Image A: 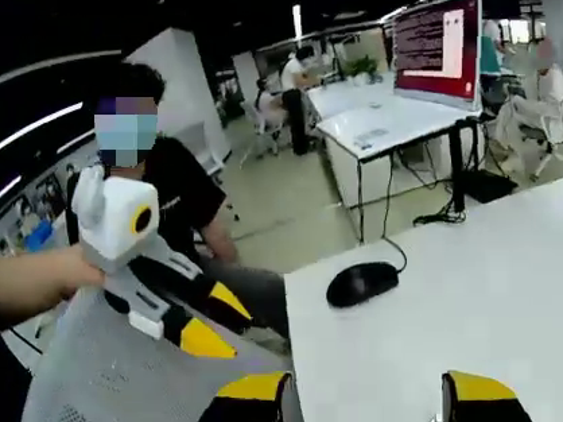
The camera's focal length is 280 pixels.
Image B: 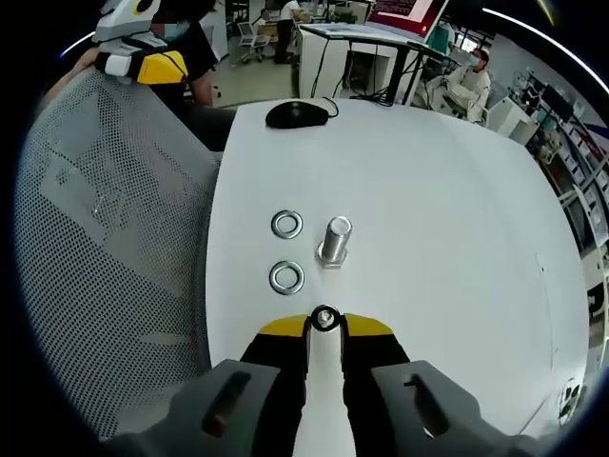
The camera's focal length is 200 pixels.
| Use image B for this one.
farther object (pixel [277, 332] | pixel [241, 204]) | Pixel [241, 204]. |
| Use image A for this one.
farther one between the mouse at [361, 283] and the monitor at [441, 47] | The monitor. |
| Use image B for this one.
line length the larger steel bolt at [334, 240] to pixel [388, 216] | 11cm. |
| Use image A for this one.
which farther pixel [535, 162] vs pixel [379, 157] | Pixel [535, 162]. |
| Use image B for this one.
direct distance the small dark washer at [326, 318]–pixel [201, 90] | 97cm. |
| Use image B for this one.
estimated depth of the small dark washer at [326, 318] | 13cm. |
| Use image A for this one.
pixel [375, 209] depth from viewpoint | 204cm. |
